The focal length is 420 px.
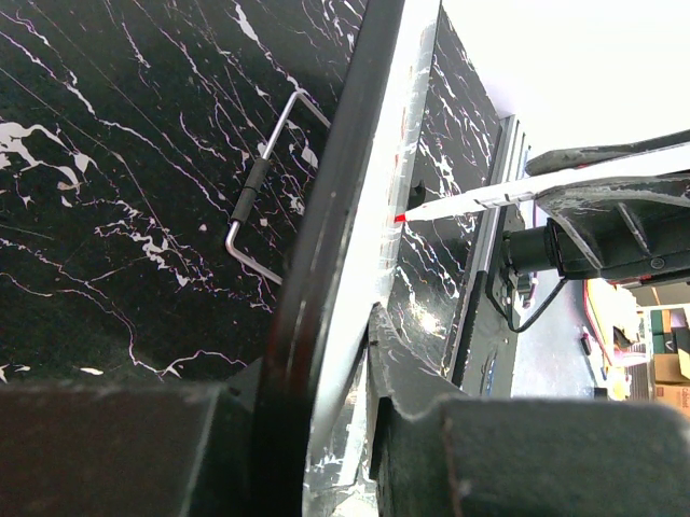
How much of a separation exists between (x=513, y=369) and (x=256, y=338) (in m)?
0.43

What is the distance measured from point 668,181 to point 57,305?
0.918 feet

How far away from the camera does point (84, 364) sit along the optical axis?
0.20m

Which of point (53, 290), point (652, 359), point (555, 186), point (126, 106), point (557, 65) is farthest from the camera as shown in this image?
point (652, 359)

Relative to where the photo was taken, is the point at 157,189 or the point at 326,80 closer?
the point at 157,189

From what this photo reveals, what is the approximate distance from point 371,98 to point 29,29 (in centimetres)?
22.5

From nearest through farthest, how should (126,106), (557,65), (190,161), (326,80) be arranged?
(126,106) → (190,161) → (326,80) → (557,65)

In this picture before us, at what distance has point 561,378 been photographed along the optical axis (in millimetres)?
722

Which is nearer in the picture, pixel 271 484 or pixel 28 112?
pixel 271 484

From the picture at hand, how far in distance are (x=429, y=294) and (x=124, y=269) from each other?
0.31 meters

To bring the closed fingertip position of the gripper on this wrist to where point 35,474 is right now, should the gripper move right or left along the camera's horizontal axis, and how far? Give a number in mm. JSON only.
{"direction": "left", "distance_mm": 21}

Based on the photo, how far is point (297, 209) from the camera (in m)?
0.33

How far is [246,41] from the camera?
31.6cm

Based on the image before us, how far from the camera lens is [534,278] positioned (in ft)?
2.24

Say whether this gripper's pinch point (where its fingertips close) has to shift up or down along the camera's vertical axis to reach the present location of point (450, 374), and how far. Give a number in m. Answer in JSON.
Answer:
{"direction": "down", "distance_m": 0.107}

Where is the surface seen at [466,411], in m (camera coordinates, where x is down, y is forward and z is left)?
(0.013, 0.036, -0.010)

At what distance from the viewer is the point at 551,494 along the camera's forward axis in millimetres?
29

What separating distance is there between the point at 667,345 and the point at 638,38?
386.9 cm

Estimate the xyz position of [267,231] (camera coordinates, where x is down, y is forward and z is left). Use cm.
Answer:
(-2.3, 30.3, 5.7)

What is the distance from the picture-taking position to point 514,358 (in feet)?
1.92

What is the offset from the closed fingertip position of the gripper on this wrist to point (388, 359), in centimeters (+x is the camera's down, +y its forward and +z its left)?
(0.3, -5.3, -1.1)

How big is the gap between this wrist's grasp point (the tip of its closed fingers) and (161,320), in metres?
0.14

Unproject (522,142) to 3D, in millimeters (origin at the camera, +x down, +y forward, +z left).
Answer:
(-224, 781, -328)

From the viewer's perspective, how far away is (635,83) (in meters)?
0.68

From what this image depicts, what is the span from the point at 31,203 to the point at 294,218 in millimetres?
168

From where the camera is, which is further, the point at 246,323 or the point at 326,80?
the point at 326,80

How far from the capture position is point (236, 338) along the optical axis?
0.27m
